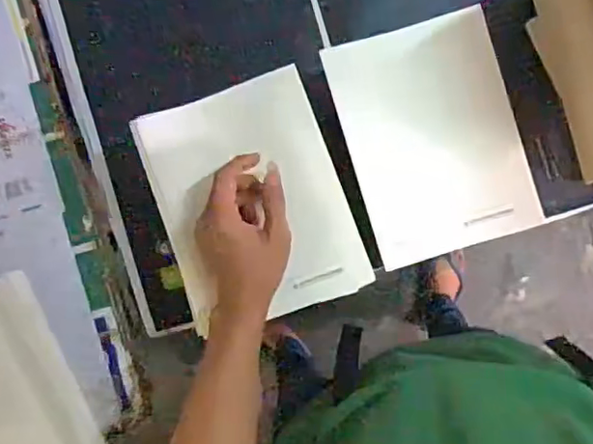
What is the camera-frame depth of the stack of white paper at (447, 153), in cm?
54.5
